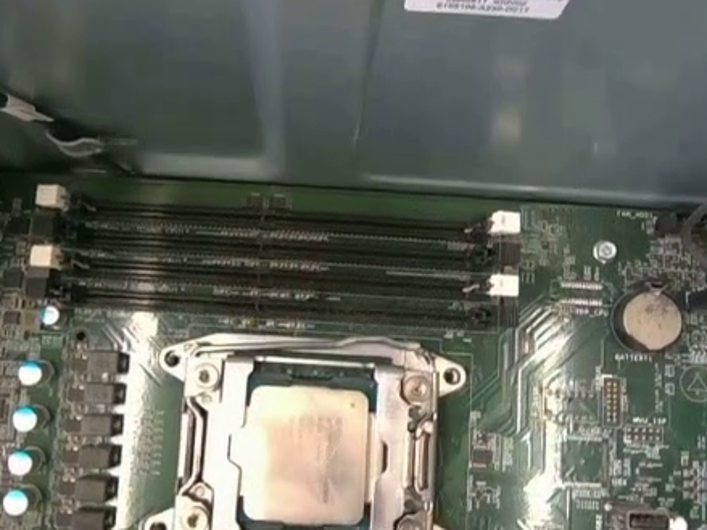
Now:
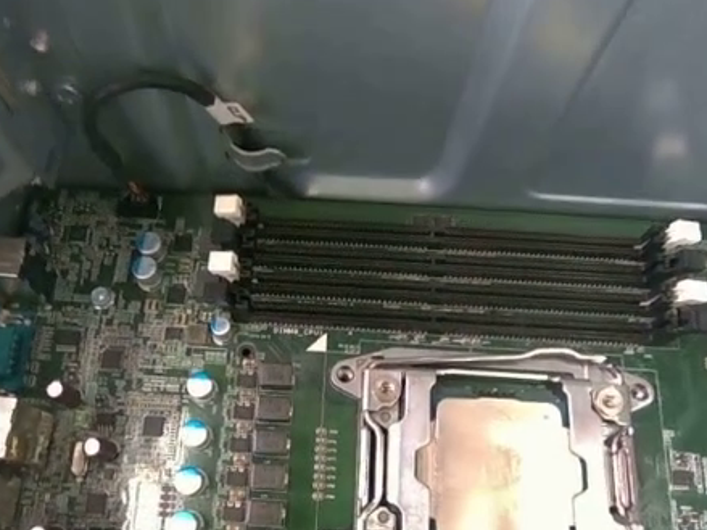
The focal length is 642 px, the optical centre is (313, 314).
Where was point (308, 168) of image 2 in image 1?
[139, 148]
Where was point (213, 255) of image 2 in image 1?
[34, 249]
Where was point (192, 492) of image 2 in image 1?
[25, 471]
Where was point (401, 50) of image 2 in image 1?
[172, 66]
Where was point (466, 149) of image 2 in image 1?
[281, 140]
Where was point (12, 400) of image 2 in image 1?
out of view
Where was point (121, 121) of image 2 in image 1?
out of view
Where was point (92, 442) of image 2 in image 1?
out of view
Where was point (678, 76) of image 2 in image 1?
[459, 94]
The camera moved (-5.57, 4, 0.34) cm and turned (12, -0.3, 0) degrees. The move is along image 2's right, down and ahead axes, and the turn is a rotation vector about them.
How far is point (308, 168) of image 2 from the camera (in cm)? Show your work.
Same point in image 1: (139, 148)
Lens distortion: small
Without the rotation = (139, 148) rotated by (-12, 0.3, 0) degrees = (148, 286)
Shift in x = 148 − 308 = -160 px
Pixels from centre = 148 − 313 = -165 px
Depth = (focal length × move right − pixels from centre × move ahead) / shift = (642 × (-5.57) − (-165) × 0.34) / (-160) = (-3575.94 − (-56.1)) / (-160) = -3519.84 / (-160) = 22.0 cm
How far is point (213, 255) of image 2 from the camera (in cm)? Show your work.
Same point in image 1: (34, 249)
Lens distortion: small
Without the rotation = (34, 249) rotated by (-12, 0.3, 0) degrees = (38, 384)
Shift in x = 38 − 213 = -175 px
Pixels from centre = 38 − 313 = -275 px
Depth = (focal length × move right − pixels from centre × move ahead) / shift = (642 × (-5.57) − (-275) × 0.34) / (-175) = (-3575.94 − (-93.5)) / (-175) = -3482.44 / (-175) = 19.9 cm
